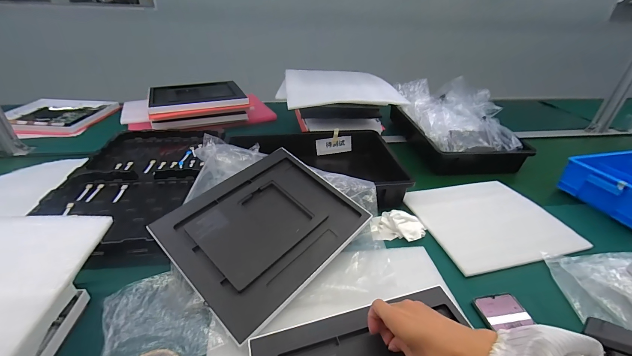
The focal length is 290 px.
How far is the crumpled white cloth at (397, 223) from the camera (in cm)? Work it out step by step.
Edge pixels: (370, 226), (425, 228)
Actual span ~ 11.6 cm
Apparent span = sqrt((425 - 370)**2 + (228 - 226)**2) = 55 px
Distance = focal length * actual span / apparent span = 290 * 11.6 / 55 = 61.2 cm
